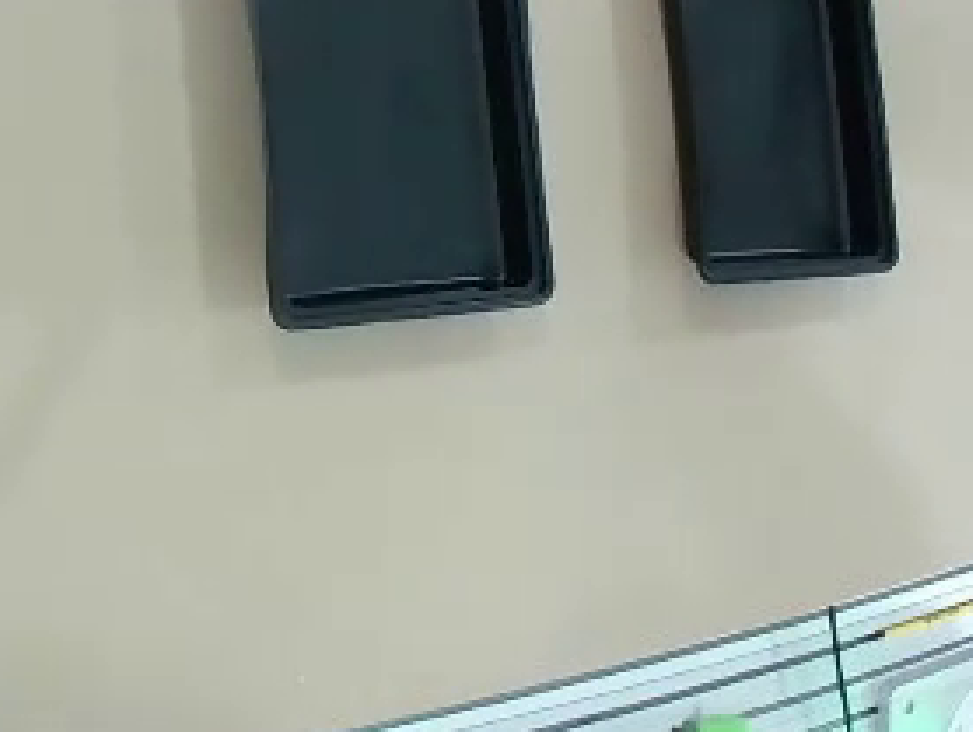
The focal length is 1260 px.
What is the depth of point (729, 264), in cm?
61.9
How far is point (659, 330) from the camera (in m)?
0.65
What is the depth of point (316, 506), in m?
0.59
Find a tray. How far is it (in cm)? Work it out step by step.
Pixel: (390, 15)
Edges: (265, 120), (530, 99)
Span in pixels = sqrt((530 - 265)**2 + (120 - 99)**2) = 266 px
True span ~ 12.7 cm
Depth = focal length * true span / span in pixels = 1260 * 12.7 / 266 = 60.2 cm
